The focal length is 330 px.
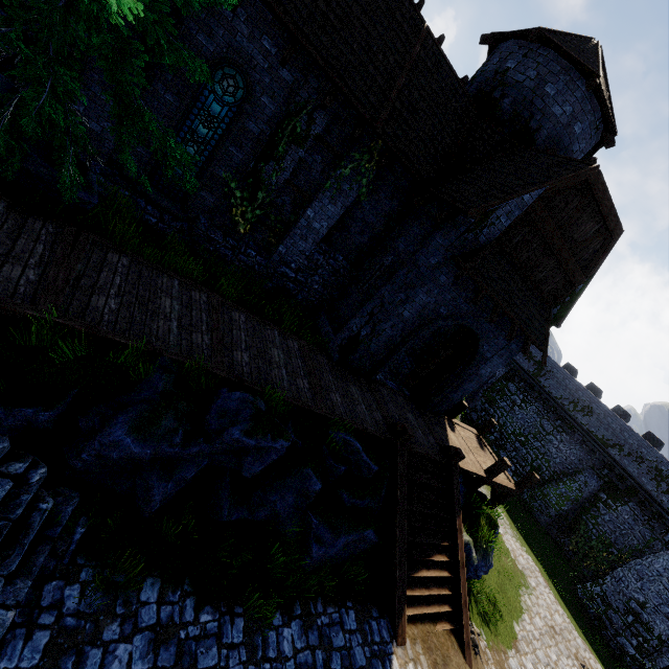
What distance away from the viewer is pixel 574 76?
36.1 ft

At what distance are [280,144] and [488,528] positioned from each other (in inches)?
573

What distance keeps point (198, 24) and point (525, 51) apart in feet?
35.1

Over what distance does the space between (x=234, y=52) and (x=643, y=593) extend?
3317 cm

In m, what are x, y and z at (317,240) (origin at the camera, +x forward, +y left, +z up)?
(11.27, 0.58, 3.15)

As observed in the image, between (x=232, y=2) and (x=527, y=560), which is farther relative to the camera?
(x=527, y=560)

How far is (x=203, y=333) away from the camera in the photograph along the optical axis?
7.22m

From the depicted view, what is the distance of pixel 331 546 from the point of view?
22.8 ft

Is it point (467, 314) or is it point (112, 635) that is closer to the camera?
point (112, 635)

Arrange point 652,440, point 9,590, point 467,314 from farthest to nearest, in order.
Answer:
point 652,440 → point 467,314 → point 9,590

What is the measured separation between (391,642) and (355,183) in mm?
11864

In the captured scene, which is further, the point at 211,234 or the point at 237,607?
the point at 211,234

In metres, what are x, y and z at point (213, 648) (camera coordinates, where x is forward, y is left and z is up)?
(5.17, 1.87, -4.85)

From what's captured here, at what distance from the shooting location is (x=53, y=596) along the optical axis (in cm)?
441

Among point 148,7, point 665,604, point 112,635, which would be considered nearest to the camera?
point 112,635

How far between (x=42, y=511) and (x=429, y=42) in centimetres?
1428

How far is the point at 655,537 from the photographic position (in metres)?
23.6

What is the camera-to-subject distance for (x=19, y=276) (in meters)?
5.10

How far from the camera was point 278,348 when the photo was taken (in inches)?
356

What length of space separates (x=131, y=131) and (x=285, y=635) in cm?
954

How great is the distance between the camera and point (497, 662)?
476 inches

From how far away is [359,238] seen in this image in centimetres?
1184

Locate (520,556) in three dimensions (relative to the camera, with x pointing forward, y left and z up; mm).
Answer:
(19906, -11042, -13219)
